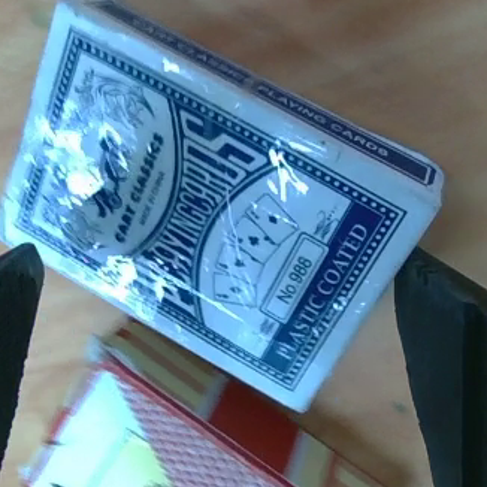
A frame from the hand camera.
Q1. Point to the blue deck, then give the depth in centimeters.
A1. [208, 215], 13.9 cm

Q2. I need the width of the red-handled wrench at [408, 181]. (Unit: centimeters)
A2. The camera can't see the red-handled wrench from here.

